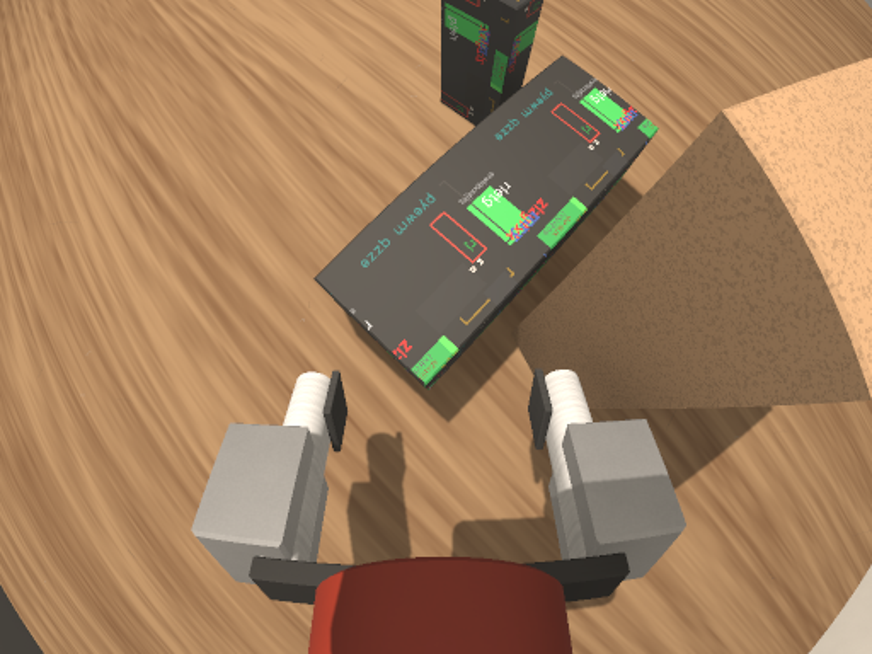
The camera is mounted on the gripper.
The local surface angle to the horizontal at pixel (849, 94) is 0°.
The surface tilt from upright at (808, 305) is 0°.
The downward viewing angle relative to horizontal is 80°.
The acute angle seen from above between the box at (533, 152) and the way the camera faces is 44°.
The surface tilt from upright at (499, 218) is 90°.
